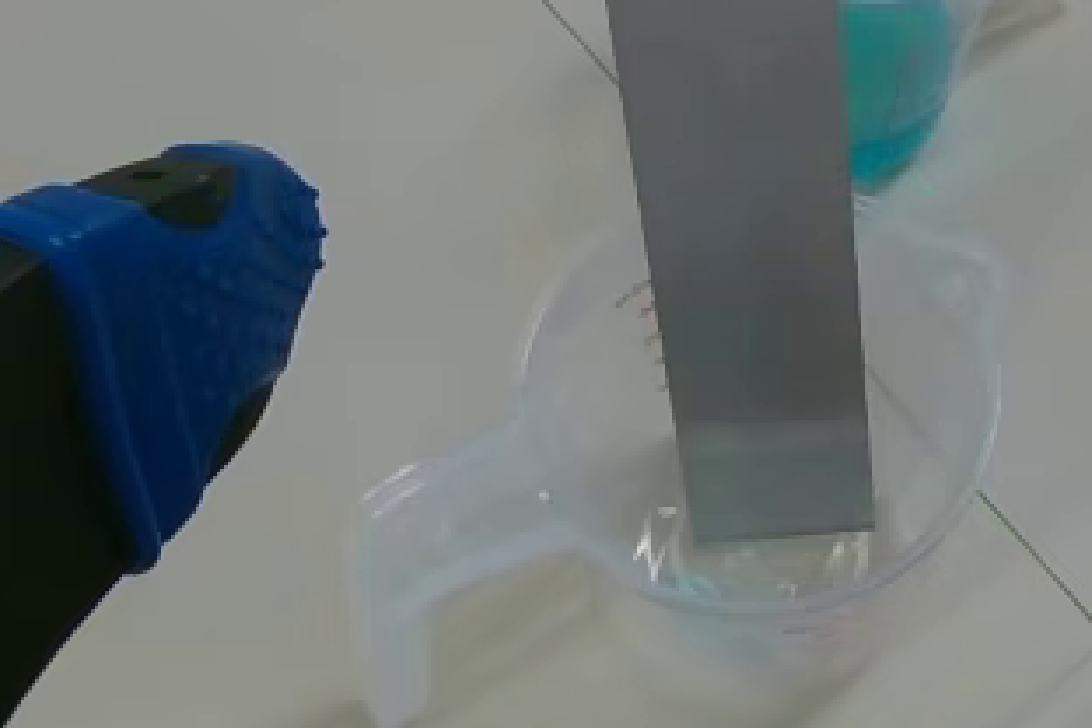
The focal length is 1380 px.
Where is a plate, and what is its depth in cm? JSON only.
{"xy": [729, 232], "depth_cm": 29.4}
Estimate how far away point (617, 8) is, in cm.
26.5
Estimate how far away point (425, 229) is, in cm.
38.6
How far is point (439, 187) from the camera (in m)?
0.40
